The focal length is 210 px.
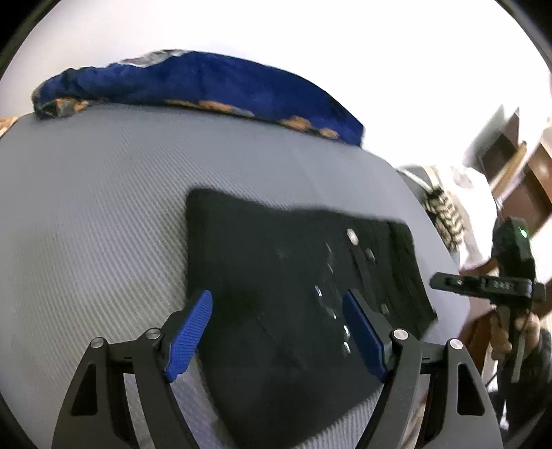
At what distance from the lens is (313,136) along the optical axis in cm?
47.3

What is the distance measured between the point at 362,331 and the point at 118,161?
0.970ft

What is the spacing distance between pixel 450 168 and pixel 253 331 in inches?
53.42

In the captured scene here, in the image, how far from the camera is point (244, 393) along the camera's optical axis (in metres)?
0.124

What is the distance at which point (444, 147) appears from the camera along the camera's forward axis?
0.787 m

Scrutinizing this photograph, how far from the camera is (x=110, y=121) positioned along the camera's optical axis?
231mm

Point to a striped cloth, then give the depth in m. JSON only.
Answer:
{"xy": [445, 214], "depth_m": 0.679}

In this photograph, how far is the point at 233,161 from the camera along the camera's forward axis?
0.948ft

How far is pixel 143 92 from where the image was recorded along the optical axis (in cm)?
25.4

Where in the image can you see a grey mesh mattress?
[103, 225]

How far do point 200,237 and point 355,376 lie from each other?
0.198 m

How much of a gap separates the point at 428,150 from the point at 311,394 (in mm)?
1100

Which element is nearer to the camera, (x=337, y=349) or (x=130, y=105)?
(x=337, y=349)

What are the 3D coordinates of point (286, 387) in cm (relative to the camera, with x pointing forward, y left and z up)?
(13.6, -0.8, -12.1)

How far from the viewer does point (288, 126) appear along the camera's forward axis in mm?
447

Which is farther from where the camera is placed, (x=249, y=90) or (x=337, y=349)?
(x=249, y=90)

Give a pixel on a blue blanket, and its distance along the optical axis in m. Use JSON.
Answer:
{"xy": [193, 86], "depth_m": 0.283}

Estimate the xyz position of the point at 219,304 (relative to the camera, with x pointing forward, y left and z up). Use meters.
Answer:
(0.157, 0.045, -0.056)

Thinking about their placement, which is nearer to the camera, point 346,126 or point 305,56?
point 305,56

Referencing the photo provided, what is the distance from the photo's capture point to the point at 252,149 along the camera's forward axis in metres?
0.328
